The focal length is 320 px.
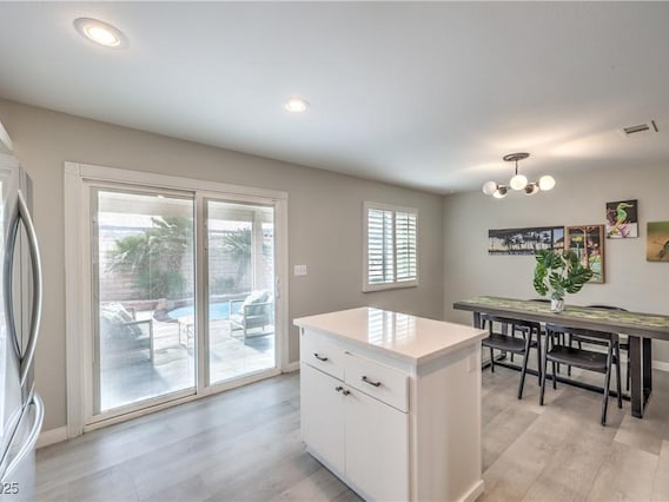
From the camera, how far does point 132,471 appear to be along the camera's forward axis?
2015mm

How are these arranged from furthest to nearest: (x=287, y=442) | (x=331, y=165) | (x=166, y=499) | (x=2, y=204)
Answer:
(x=331, y=165), (x=287, y=442), (x=166, y=499), (x=2, y=204)

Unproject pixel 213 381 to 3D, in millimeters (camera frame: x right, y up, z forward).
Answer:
(-1214, -1304, 3161)

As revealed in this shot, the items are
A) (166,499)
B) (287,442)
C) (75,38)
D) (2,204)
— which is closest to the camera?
(2,204)

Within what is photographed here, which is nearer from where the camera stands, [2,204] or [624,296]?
[2,204]

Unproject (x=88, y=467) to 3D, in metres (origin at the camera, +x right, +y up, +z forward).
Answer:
(-1.62, -1.42, 2.06)

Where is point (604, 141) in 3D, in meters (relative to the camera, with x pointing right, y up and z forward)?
(2.54, 1.03, 3.04)

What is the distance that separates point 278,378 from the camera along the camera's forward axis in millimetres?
3507

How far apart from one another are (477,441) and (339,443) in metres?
0.78

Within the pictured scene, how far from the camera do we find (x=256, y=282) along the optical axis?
348cm

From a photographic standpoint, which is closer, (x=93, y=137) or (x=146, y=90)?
(x=146, y=90)

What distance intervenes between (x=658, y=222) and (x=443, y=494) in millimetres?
4283

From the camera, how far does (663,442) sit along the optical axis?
2.34m

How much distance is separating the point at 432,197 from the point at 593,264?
253 centimetres

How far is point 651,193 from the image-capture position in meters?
3.88

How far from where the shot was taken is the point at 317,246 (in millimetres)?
3987

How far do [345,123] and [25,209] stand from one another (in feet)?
6.85

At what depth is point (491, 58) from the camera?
5.66ft

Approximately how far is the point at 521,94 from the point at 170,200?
115 inches

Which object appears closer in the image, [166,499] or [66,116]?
[166,499]

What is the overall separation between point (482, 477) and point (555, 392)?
1.77 metres

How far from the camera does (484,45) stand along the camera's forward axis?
1.61 meters

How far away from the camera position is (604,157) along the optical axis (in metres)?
3.56
